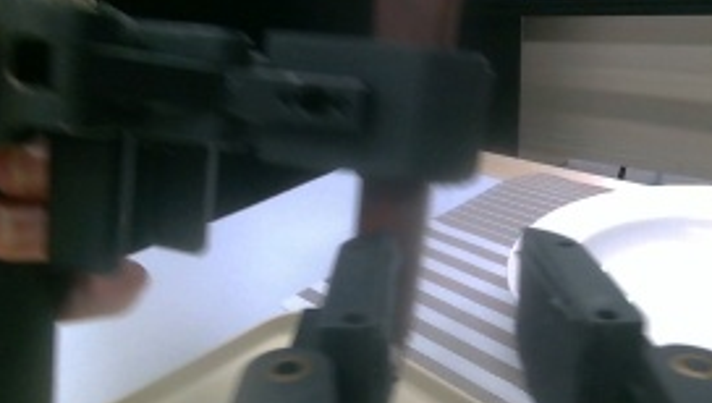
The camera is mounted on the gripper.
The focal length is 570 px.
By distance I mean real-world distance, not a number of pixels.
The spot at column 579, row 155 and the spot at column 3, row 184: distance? 1.648 m
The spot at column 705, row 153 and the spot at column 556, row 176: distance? 1.074 m
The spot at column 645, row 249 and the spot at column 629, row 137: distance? 1.276 m
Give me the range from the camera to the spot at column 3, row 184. 0.144 m
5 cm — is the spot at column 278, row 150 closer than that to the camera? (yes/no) no
